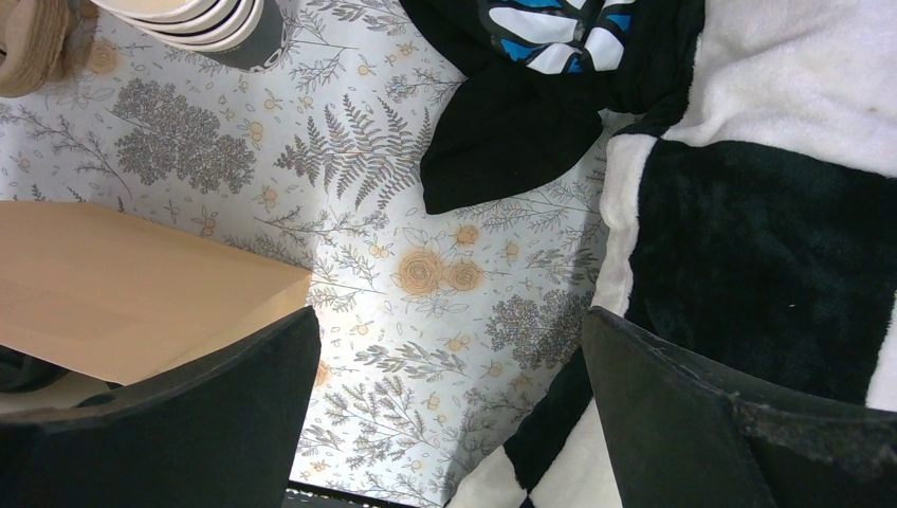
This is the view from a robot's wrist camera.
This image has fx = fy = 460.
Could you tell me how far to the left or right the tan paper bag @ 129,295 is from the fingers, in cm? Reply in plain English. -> Taken left-right from the claw, the tan paper bag @ 129,295 is located 16.4 centimeters to the left.
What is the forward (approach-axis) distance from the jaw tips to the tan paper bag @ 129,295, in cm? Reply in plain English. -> In the gripper's forward direction, the gap from the tips to the tan paper bag @ 129,295 measures 5.2 centimeters.
